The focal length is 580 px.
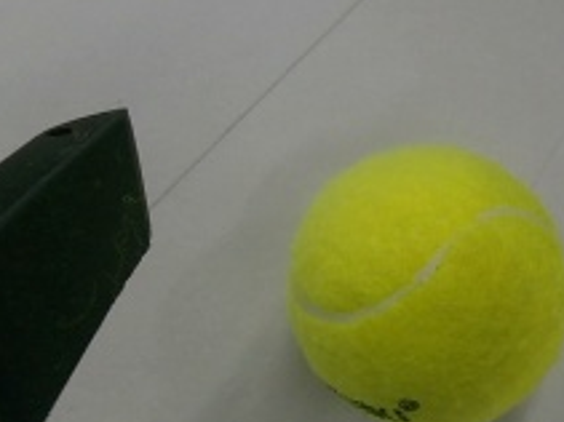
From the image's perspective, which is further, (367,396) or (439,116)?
(439,116)

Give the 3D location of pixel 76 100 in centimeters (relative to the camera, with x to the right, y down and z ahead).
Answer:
(-6.4, -3.5, 19.5)

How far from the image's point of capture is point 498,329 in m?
0.108

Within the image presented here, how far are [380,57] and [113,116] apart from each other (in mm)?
138

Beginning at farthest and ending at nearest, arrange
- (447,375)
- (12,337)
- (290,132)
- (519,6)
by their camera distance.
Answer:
(519,6) > (290,132) > (447,375) > (12,337)

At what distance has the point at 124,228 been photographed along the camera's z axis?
89 millimetres

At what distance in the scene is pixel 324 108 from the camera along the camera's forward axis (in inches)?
7.76

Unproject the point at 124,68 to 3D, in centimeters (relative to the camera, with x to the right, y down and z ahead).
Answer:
(-5.1, -4.8, 20.1)

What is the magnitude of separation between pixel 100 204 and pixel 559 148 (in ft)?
0.544

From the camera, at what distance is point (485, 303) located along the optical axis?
0.108m

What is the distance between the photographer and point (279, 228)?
0.179 meters

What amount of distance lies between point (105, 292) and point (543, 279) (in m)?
0.082

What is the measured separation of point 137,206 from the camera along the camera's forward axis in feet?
0.305

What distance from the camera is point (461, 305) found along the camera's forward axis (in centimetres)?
10.8

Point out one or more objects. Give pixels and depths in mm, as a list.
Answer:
- yellow tennis ball [431,289]: 109 mm

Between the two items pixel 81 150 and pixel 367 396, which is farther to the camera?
pixel 367 396

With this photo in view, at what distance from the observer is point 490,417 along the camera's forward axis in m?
0.120
